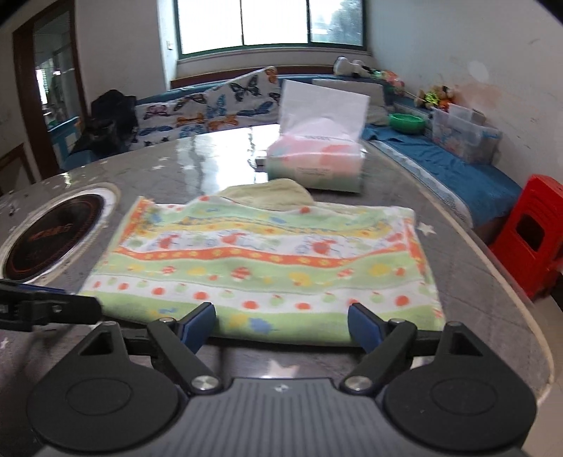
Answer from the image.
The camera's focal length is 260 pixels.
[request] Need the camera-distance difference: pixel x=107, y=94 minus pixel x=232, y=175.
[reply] 104.9 centimeters
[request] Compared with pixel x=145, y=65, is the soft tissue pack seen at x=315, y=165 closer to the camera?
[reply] yes
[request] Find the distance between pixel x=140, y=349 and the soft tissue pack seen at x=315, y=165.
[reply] 26.8 centimeters
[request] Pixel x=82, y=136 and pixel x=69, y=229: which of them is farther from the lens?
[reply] pixel x=82, y=136
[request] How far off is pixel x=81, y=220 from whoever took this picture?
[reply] 32.3 centimeters
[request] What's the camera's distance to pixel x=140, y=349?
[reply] 7.9 centimeters
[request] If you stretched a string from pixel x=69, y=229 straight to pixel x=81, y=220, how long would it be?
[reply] 2.6 centimeters
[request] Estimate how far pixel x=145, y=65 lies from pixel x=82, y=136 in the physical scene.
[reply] 84.3 centimeters
